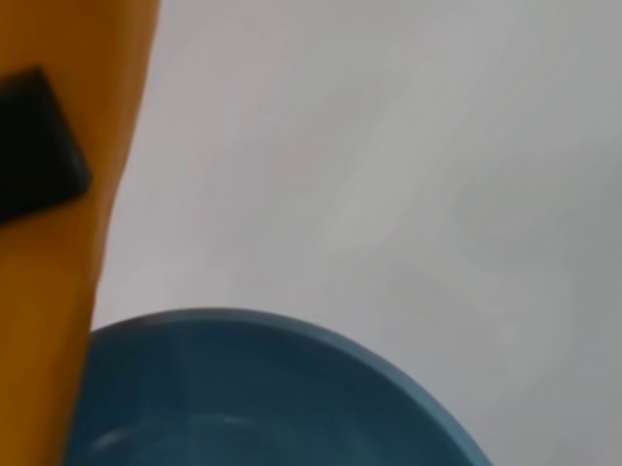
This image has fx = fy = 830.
Q: Is point (473, 84) more than 80cm from where the picture was taken? Return a boolean.
A: false
Q: Report the point-to-point distance between point (473, 84) and point (244, 166). A rough figure will do. Tell me briefly.
A: They're about 12cm apart.
Q: What depth would a depth sensor at the camera report for point (544, 65)? A rough figure will do. Tell me briefly.
A: The depth is 40cm.
